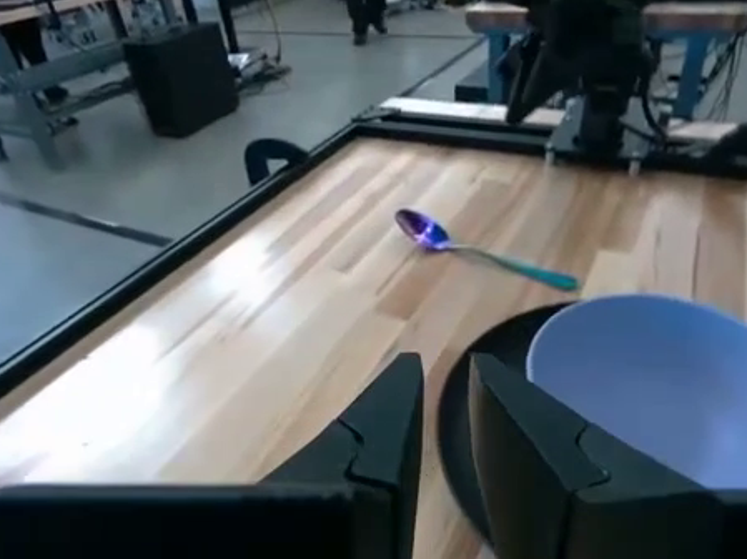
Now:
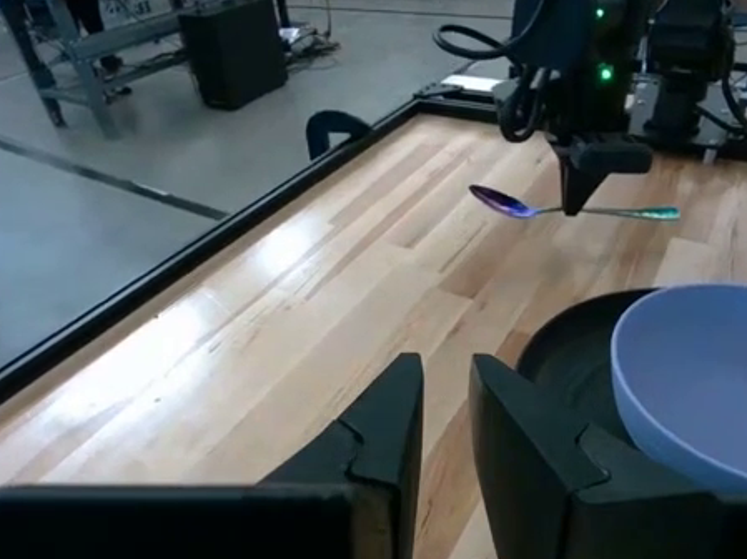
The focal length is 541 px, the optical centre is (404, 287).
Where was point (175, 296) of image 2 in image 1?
[114, 330]
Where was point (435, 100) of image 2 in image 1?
[372, 124]
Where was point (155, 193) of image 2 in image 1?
[104, 225]
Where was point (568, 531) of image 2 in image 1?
on the gripper
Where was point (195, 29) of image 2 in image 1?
[139, 57]
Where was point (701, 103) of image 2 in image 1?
[623, 118]
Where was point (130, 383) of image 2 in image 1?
[59, 426]
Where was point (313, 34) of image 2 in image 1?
[263, 59]
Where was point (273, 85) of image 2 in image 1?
[224, 111]
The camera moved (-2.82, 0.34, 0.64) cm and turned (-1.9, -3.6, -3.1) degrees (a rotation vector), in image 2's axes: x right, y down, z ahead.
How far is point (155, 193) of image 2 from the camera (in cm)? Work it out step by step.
In image 1: (104, 225)
Lens distortion: small
Corrected for the turn = (104, 225) rotated by (1.9, 3.6, 3.1) degrees = (150, 194)
Disparity in x = 150 - 155 = -5 px, too small to triangulate
Depth by eye ≈ 280.8 cm
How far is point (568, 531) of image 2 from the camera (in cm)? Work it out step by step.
In image 1: it moves with the camera, so can't triangulate
Depth by eye ≈ 5.9 cm
